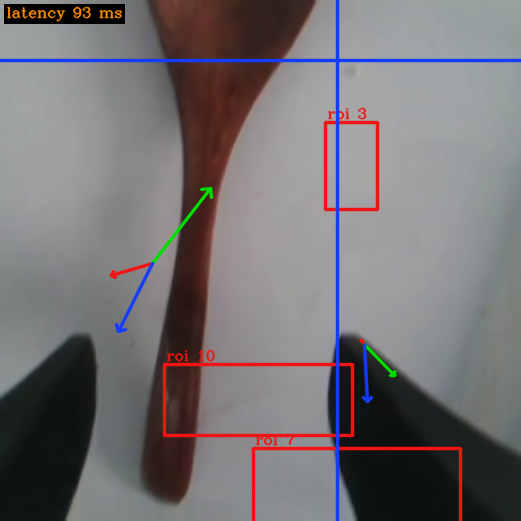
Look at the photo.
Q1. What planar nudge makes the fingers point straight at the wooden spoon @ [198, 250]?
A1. Left: 0.4 cm and up: 2.2 cm.

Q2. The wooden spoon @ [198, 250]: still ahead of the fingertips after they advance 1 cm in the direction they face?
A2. Yes.

